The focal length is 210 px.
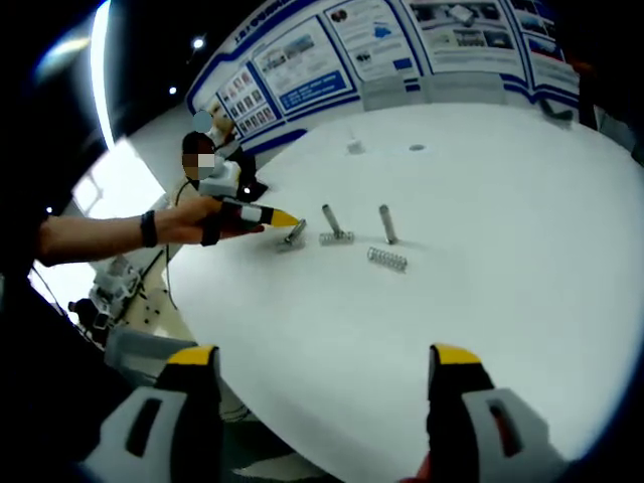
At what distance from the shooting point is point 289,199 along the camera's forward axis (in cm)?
49.5

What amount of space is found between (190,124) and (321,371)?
17.097ft

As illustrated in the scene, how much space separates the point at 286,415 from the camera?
0.542ft

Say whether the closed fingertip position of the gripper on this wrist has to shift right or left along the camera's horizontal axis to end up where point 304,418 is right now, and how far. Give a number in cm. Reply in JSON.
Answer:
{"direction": "left", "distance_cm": 2.5}

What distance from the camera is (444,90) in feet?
2.107

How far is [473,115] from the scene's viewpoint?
49.2 centimetres

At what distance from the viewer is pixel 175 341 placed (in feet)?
0.869

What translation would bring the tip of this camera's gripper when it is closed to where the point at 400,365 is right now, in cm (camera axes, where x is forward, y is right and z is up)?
(3.9, 6.5, -4.5)

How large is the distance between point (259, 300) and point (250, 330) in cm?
5.0

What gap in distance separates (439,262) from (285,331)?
20.3 centimetres

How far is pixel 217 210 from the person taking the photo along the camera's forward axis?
0.997ft

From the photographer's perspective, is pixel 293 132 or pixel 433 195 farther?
pixel 293 132

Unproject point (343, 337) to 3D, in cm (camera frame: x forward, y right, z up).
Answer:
(20.9, 1.9, -9.3)

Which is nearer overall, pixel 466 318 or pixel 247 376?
pixel 466 318

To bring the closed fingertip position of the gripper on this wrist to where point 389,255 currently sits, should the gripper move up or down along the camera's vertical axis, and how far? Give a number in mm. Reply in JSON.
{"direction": "up", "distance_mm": 55}

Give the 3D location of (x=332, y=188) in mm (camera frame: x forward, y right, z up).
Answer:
(447, 15, 132)

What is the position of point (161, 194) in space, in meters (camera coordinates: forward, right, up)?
(3.173, -3.280, 1.091)

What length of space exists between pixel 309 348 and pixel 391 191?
0.944 ft

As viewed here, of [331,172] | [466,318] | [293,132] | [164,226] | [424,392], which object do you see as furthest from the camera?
[293,132]

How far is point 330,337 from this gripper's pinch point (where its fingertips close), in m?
0.096

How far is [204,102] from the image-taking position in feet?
9.213

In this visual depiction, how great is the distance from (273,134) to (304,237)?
10.318 feet

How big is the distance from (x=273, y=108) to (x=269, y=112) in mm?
121

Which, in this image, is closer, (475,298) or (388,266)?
(475,298)

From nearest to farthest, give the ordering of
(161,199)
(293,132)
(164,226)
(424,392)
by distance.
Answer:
1. (424,392)
2. (164,226)
3. (293,132)
4. (161,199)

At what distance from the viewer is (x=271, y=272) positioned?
0.333 m

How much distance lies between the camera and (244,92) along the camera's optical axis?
7.718 ft
